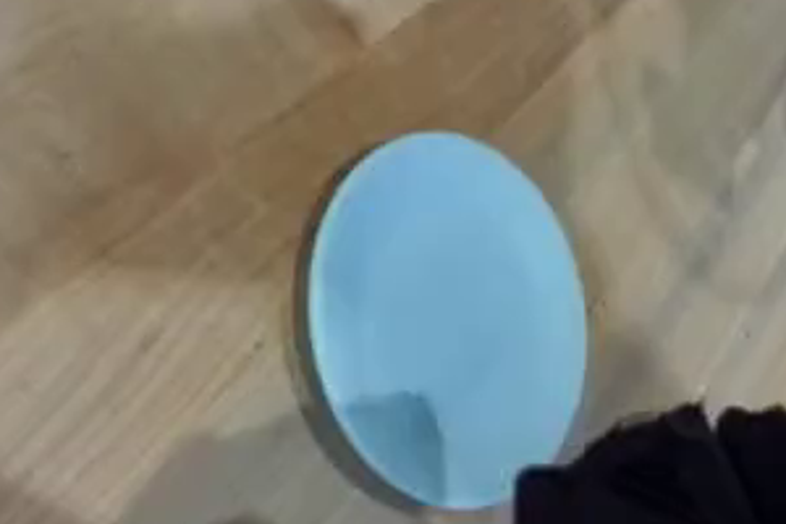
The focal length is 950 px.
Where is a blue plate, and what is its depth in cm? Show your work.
Location: (446, 315)
Endpoints: (441, 132), (441, 509)
Size in pixels = 509 - 132 = 377 px
Actual size ≈ 11.3 cm
Distance from the camera = focal length * actual size / size in pixels = 950 * 11.3 / 377 = 28.5 cm
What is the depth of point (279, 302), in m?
0.253
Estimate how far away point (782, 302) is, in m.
0.456
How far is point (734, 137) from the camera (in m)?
0.438
